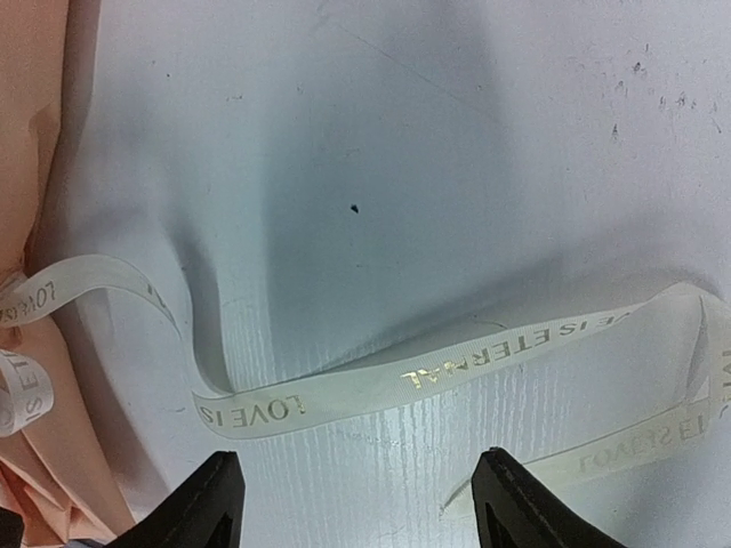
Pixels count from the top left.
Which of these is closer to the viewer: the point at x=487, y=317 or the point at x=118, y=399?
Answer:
It's the point at x=487, y=317.
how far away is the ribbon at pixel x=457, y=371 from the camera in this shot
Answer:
Roughly 154 millimetres.
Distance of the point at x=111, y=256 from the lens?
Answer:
Roughly 172 millimetres.
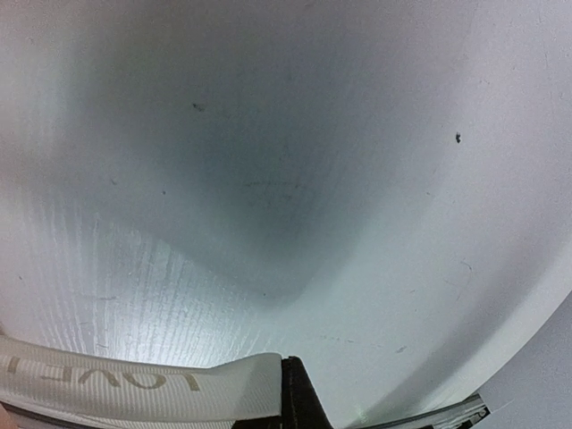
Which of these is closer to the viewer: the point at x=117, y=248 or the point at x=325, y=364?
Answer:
It's the point at x=117, y=248.
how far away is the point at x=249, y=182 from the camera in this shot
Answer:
Roughly 83 millimetres.
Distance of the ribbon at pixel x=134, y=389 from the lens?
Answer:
Roughly 76 millimetres.
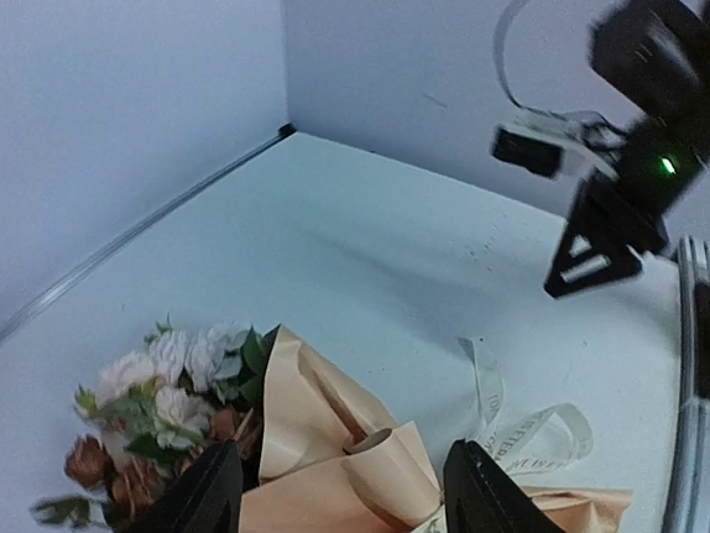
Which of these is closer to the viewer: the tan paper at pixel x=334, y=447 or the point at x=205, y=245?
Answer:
It's the tan paper at pixel x=334, y=447.
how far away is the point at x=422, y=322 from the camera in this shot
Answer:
Roughly 440 millimetres.
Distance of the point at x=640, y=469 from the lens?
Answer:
Roughly 302 millimetres.
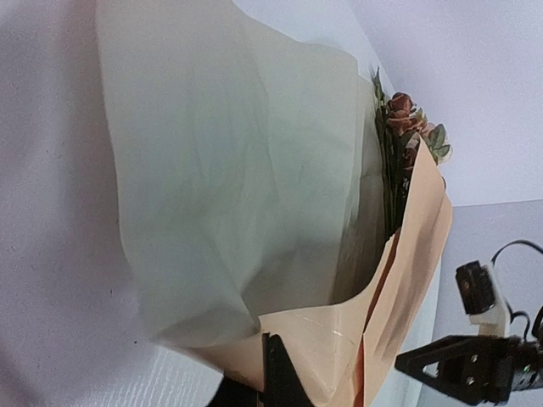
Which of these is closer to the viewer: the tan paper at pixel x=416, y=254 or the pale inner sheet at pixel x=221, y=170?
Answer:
It's the pale inner sheet.
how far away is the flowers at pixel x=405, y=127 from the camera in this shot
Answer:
Roughly 347 millimetres.
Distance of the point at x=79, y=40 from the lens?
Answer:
Roughly 98 millimetres.
